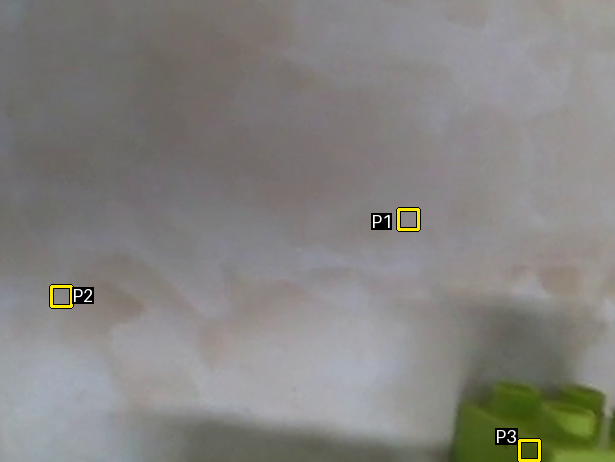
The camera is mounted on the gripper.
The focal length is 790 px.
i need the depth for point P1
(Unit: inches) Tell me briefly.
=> 6.5 in.
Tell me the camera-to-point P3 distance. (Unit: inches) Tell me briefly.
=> Its depth is about 5.8 in.
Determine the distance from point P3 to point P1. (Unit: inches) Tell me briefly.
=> Looks like 1.9 in.
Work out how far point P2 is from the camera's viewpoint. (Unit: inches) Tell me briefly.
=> It's about 5.5 in away.
